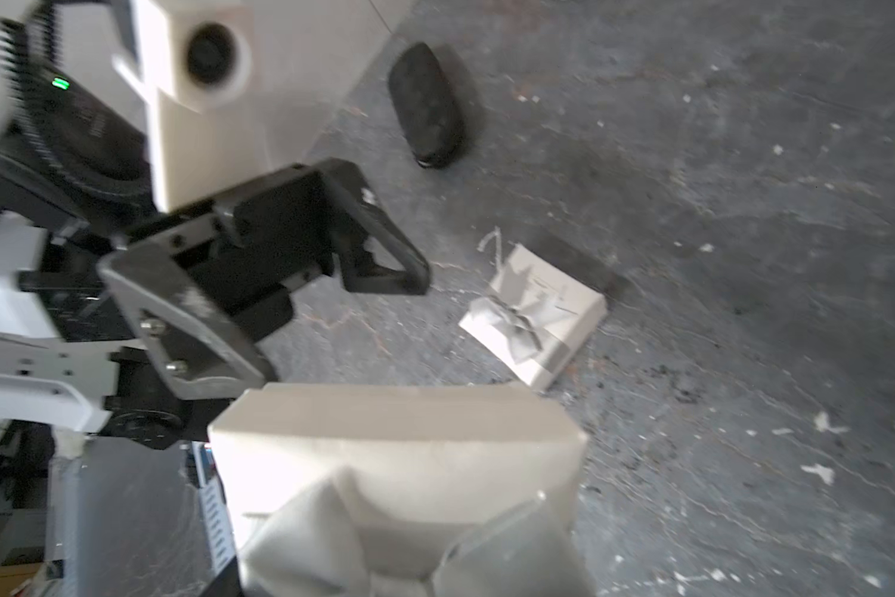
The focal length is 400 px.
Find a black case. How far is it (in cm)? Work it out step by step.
Position in the image: (426, 107)
Endpoints: (398, 119), (456, 94)
Size in pixels = √((456 - 398)² + (119 - 94)²) = 63 px
Physical size ≈ 6.5 cm
Depth = focal length × physical size / size in pixels = 400 × 6.5 / 63 = 41.3 cm
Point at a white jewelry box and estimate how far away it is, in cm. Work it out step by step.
Position in the image: (398, 447)
Endpoints: (234, 537), (571, 537)
Size in pixels = 571 - 234 = 337 px
Physical size ≈ 6.8 cm
Depth = focal length × physical size / size in pixels = 400 × 6.8 / 337 = 8.1 cm
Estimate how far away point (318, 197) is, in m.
0.210
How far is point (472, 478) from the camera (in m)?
0.076
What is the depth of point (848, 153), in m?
0.232
